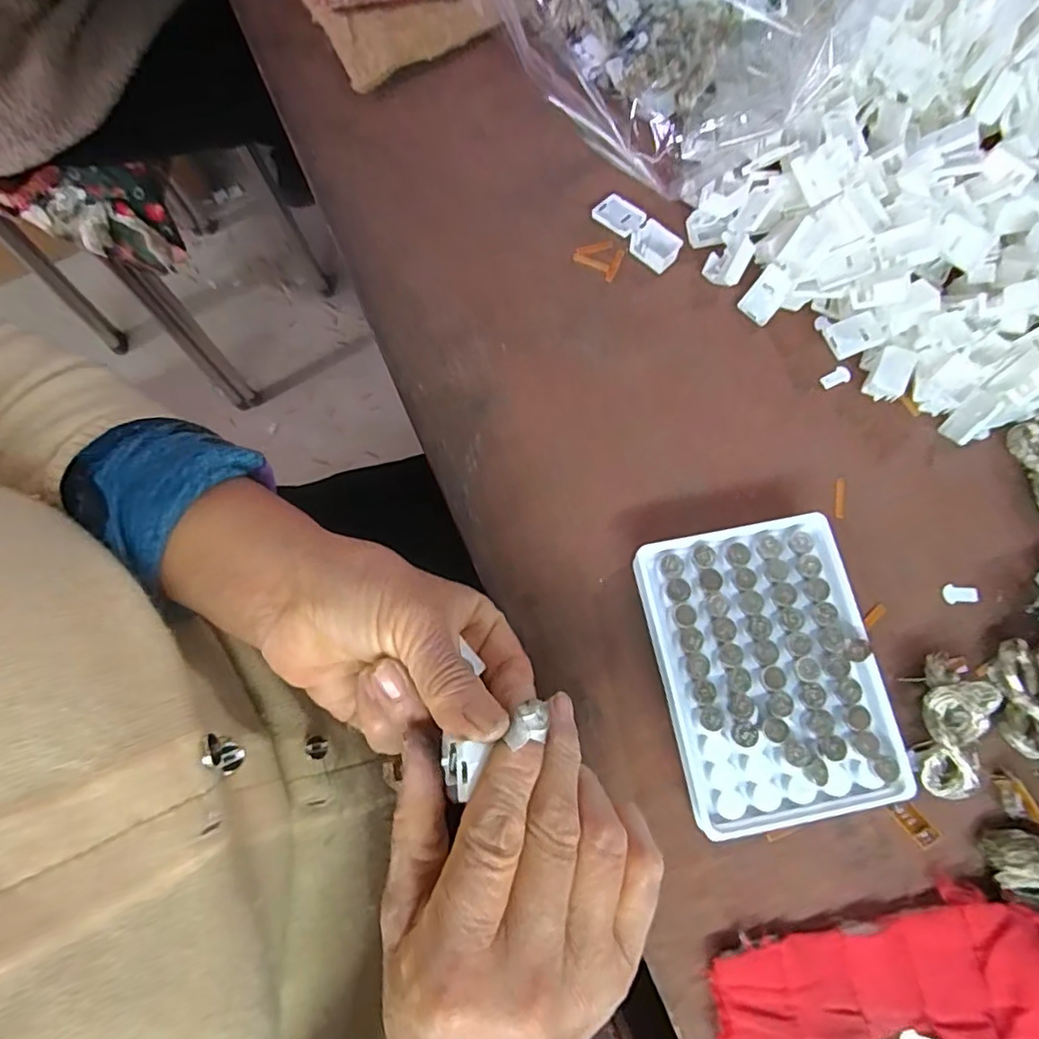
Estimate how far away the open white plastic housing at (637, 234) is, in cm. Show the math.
Endpoints: (599, 202), (675, 262)
Real span ≈ 5.7 cm
Span in the image = √((675 - 599)² + (262 - 202)²) = 97 px
Focal length ≈ 590 px
Distance from the camera = focal length · real span / span in the image = 590 · 5.7 / 97 = 34.7 cm
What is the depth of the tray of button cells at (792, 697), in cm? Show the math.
Endpoints: (737, 526), (810, 822)
Real span ≈ 14.3 cm
Span in the image = √((810 - 737)² + (822 - 526)²) = 305 px
Distance from the camera = focal length · real span / span in the image = 590 · 14.3 / 305 = 27.7 cm
